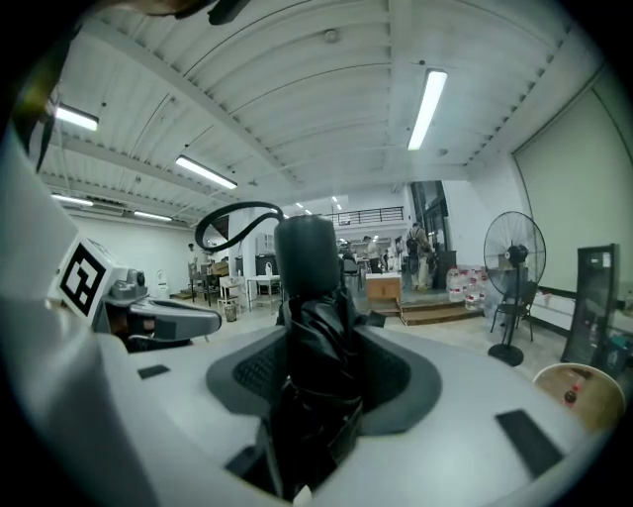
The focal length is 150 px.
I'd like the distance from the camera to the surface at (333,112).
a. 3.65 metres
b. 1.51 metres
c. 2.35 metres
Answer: b
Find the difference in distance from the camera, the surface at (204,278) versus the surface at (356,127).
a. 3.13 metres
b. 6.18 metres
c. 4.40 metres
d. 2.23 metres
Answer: d
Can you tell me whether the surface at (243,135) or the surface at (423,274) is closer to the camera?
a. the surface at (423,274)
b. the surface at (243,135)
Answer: b
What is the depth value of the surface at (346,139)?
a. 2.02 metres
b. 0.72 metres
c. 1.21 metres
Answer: a
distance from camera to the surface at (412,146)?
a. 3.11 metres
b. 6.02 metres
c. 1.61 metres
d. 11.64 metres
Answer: c
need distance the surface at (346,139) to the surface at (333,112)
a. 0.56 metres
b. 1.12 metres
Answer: a
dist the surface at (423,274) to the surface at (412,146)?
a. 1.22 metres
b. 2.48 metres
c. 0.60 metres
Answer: b
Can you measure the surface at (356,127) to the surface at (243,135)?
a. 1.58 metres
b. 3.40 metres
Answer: a
